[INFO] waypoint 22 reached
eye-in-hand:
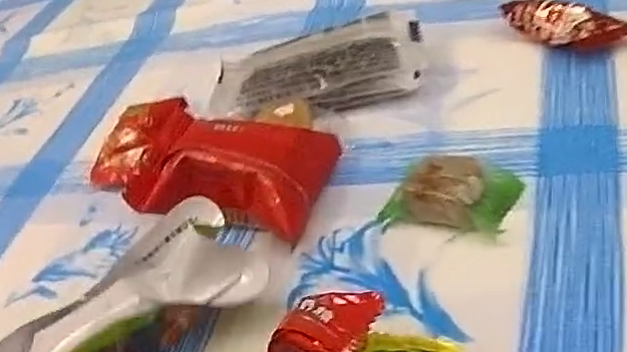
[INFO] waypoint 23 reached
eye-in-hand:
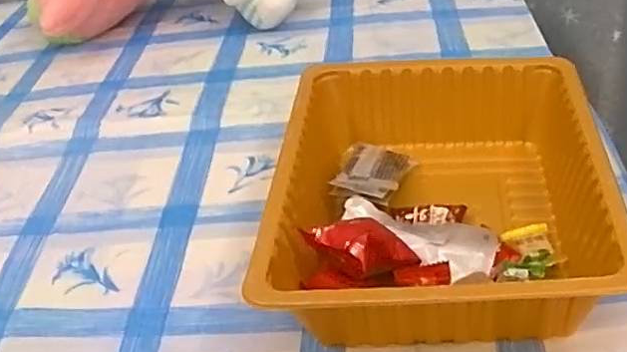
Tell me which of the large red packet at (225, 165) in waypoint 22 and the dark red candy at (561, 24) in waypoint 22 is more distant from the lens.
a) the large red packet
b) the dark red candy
b
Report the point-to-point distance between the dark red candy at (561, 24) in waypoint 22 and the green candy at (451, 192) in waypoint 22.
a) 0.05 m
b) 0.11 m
b
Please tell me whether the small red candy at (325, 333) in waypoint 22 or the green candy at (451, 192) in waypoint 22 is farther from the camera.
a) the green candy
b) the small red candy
a
